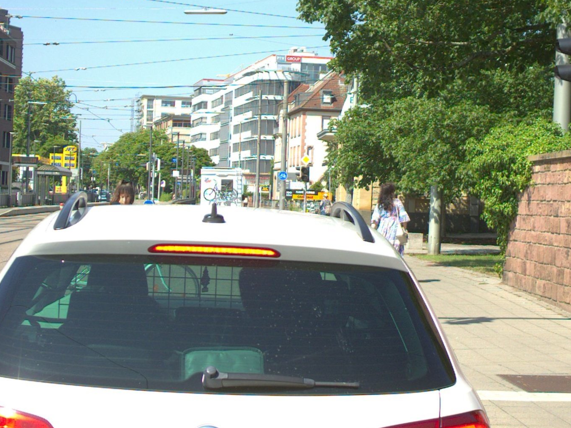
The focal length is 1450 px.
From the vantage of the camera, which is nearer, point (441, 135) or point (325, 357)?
point (325, 357)

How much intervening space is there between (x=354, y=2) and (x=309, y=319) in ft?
79.1

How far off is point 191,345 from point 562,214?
16700 millimetres

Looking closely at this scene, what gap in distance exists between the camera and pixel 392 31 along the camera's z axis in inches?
1096

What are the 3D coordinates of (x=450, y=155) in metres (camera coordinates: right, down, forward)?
(4.56, -1.61, 40.16)

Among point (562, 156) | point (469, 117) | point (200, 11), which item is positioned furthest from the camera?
point (200, 11)

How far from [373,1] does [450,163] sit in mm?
14273

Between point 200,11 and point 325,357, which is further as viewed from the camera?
point 200,11

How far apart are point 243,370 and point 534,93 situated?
1512 inches

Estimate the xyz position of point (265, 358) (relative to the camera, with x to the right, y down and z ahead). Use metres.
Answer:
(-0.05, 0.37, 3.74)

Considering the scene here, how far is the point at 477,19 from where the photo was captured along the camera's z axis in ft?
86.1

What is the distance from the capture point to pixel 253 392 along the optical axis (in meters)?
3.79

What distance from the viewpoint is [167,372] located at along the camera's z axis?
11.8 feet

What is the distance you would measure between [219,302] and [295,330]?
0.24 metres

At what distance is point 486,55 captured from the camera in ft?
109

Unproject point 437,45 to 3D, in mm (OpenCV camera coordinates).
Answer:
(3040, -3353, 29059)

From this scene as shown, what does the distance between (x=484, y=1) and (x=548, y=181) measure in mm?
8160

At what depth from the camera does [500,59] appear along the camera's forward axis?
3286cm

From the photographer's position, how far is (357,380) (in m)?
3.71

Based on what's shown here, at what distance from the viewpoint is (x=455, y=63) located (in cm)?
2957

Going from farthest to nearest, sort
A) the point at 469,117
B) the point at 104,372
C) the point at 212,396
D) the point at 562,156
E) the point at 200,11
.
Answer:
the point at 200,11 > the point at 469,117 > the point at 562,156 > the point at 104,372 > the point at 212,396

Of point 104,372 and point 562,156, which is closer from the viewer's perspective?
point 104,372

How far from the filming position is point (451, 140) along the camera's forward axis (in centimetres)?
3865
